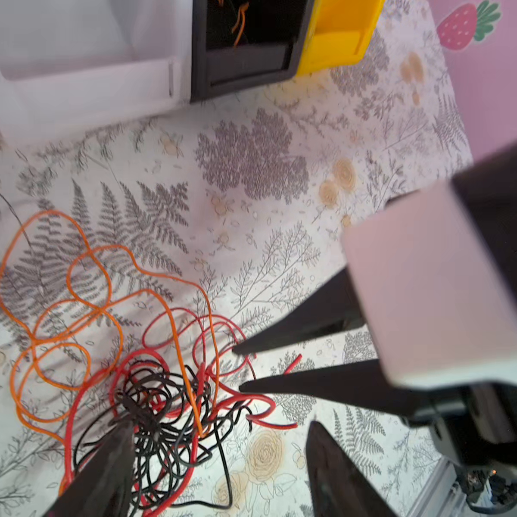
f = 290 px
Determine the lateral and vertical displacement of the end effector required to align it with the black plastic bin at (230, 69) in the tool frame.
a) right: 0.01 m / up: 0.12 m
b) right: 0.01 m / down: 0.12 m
a) right: 0.01 m / up: 0.12 m
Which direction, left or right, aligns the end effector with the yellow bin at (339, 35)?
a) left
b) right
b) right
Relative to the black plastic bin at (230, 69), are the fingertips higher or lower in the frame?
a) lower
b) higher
a) lower
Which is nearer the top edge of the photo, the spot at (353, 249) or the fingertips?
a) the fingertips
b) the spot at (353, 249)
b) the spot at (353, 249)
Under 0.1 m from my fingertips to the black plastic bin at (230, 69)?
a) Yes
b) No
b) No
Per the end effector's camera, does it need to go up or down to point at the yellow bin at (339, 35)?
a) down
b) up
b) up
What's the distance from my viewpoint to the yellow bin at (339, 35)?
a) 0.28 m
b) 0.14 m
a) 0.28 m
